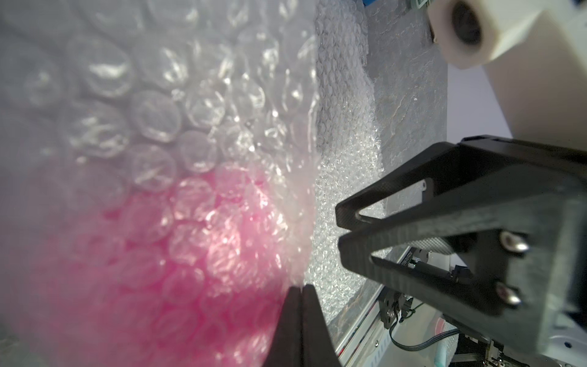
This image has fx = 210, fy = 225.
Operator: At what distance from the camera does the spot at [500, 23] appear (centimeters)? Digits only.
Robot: 6.8
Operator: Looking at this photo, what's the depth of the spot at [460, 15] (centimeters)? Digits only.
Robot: 7.9
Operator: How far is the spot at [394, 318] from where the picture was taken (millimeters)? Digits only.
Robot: 355
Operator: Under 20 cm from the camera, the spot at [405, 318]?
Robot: no
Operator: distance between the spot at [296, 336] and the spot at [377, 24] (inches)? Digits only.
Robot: 11.6
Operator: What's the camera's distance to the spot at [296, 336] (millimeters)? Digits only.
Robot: 64
